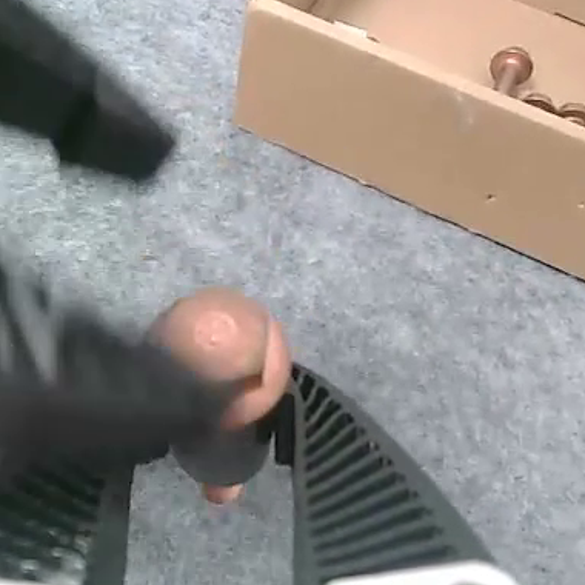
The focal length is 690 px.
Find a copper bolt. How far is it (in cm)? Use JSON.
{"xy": [510, 66], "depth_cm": 35.0}
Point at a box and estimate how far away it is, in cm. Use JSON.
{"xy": [379, 16], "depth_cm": 38.1}
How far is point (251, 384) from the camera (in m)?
0.108
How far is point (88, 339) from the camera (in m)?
0.086
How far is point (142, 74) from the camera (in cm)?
33.0
